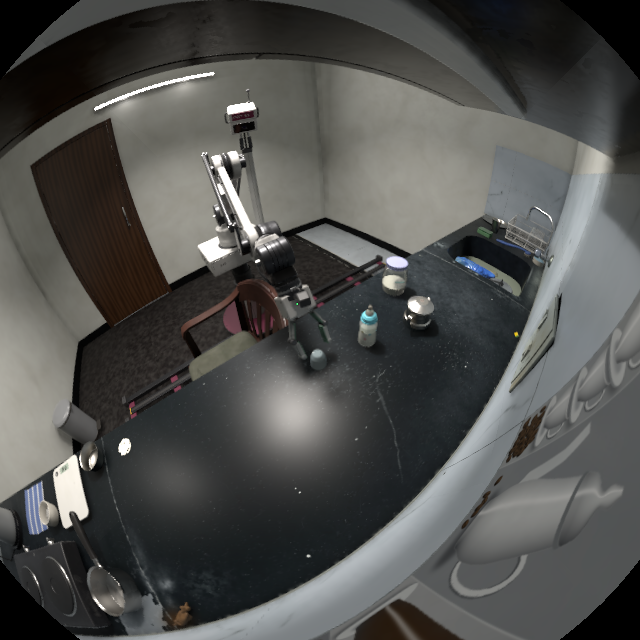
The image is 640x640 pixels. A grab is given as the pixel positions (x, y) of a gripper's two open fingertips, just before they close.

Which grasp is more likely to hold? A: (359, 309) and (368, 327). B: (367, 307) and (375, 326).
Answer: B

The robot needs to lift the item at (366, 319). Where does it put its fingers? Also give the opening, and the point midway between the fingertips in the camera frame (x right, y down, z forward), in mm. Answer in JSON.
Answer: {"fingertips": [[366, 307], [375, 325]], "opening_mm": 71, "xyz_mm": [132, -9, 618]}

